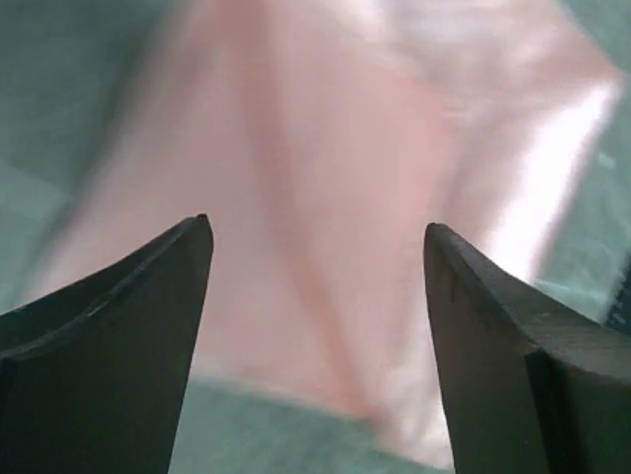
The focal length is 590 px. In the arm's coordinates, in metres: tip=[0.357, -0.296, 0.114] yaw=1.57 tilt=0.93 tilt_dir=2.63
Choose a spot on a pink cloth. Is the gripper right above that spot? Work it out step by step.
Pink cloth: pixel (342, 94)
Spot straight below the gripper: (189, 183)
Gap right in the picture ~ 0.070 m
Gap up in the picture ~ 0.035 m
Picture right, in the arm's axes = (cos(yaw), sin(yaw)) = (cos(1.57), sin(1.57)) = (0.001, 1.000)
Picture up, in the arm's axes = (-sin(yaw), cos(yaw)) = (-1.000, 0.001)
Move = gap right * picture right + gap up * picture up = 0.070 * (0.001, 1.000) + 0.035 * (-1.000, 0.001) = (-0.035, 0.070) m
Goal = tip + move = (0.357, -0.296) + (-0.035, 0.070) = (0.322, -0.226) m
Distance to move = sqrt((-0.035)**2 + 0.070**2) = 0.078 m
Lined up (within 0.02 m)? 0.078 >= 0.02, so no
